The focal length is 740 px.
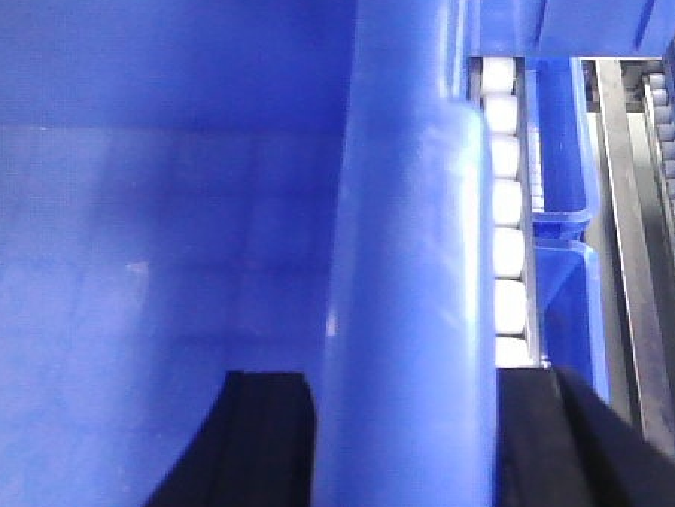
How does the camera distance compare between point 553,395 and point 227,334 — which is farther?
point 227,334

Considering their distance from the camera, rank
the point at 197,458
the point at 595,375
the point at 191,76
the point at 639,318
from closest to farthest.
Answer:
the point at 197,458
the point at 191,76
the point at 595,375
the point at 639,318

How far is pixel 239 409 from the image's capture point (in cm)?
9.9

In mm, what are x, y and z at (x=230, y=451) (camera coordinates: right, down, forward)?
(-13, 24, 91)

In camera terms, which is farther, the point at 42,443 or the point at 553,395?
the point at 42,443

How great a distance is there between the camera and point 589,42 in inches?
16.54

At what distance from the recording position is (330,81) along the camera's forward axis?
0.268m

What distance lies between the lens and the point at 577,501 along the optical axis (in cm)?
8.2

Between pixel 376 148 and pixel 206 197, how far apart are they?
0.690 feet

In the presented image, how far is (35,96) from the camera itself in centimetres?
29.0

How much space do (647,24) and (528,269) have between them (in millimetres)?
158

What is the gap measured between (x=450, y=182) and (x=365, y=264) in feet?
0.049

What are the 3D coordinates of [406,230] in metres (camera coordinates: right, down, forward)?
(0.008, -0.003, 0.090)

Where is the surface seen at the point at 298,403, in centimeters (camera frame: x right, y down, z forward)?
(-0.5, 2.0, 10.0)

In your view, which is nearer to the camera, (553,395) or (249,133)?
(553,395)

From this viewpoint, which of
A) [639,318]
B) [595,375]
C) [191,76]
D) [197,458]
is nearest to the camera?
[197,458]

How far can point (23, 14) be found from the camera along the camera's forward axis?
24.2cm

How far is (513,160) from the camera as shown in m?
0.450

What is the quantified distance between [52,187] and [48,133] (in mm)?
26

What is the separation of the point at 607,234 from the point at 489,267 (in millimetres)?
990

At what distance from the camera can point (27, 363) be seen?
28.2cm

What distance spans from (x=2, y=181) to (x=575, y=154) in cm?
73.4

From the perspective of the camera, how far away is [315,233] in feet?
0.954
